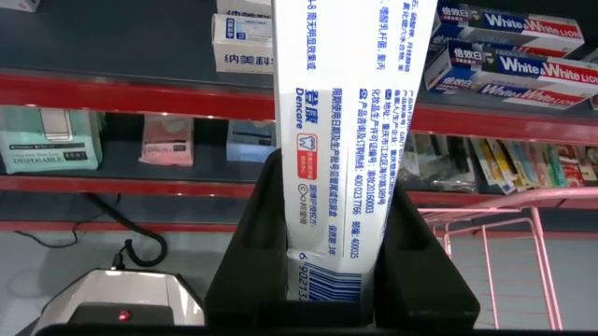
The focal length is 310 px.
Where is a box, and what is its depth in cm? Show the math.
Pixel: (518, 77)
Edge pixels: (508, 102), (515, 52)
Size in the image = √((515 - 508)² + (102 - 52)²) = 50 px
True size ≈ 6.2 cm
Depth = focal length × true size / size in the image = 310 × 6.2 / 50 = 38.4 cm
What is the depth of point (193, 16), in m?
0.37
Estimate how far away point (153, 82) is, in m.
0.33
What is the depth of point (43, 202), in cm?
103.6
